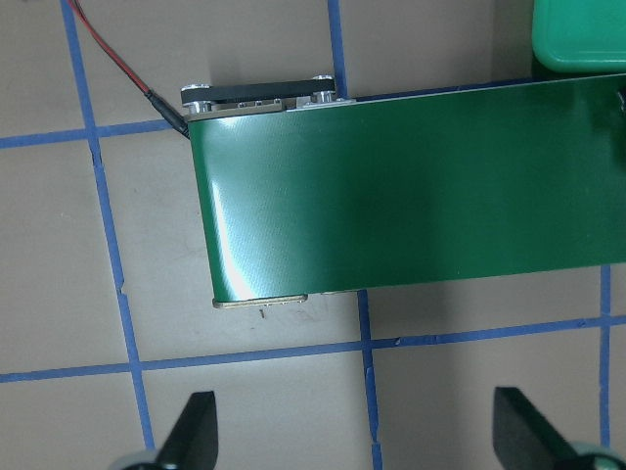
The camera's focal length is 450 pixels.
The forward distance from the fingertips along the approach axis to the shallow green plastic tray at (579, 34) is 27 cm.
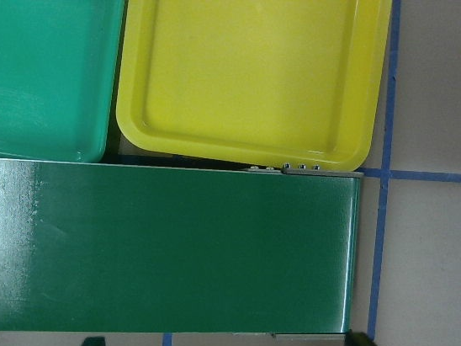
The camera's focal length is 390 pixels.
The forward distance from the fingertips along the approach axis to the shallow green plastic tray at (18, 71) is 25 cm.
